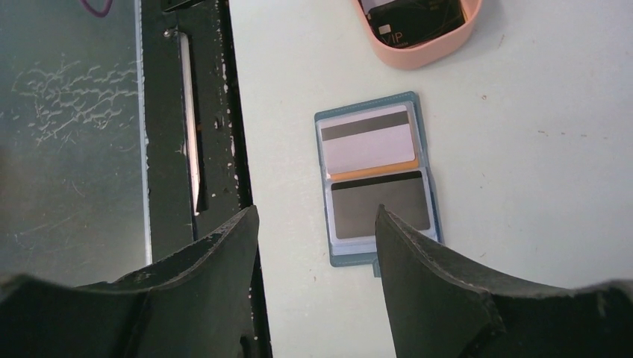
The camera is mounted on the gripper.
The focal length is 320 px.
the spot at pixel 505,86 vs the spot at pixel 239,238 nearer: The spot at pixel 239,238
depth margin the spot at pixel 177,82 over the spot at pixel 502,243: 5.0 in
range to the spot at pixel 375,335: 11.4 in
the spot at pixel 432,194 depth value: 11.4 in
